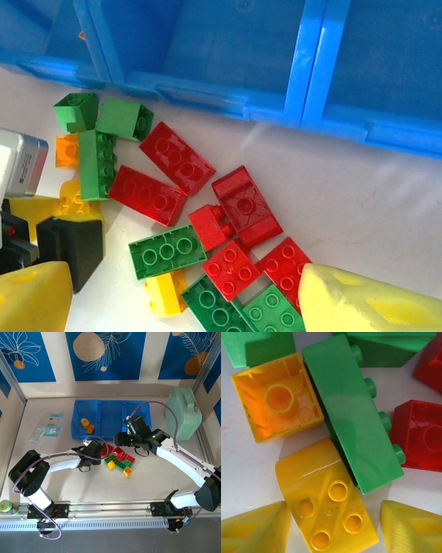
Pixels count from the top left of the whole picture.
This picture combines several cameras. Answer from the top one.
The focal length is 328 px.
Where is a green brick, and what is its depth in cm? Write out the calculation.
Position in the image: (166, 251)
Edge pixels: (163, 232), (173, 270)
Size in pixels = √((173 - 163)² + (270 - 232)²) = 39 px
True size ≈ 3.2 cm
Distance = focal length × true size / size in pixels = 328 × 3.2 / 39 = 26.9 cm
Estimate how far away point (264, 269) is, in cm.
24.4
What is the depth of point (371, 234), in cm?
24.5
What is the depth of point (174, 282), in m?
0.257
